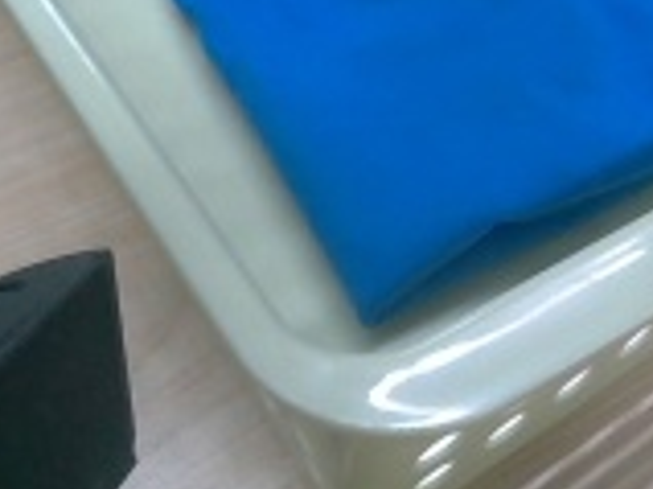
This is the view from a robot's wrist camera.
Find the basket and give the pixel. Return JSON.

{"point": [478, 367]}

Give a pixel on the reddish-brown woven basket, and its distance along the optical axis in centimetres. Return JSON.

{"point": null, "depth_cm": null}

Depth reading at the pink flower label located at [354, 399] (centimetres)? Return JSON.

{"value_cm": null}

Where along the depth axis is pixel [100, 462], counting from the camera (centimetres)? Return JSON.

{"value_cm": 8.9}

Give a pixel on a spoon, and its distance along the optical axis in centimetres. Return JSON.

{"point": null, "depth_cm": null}

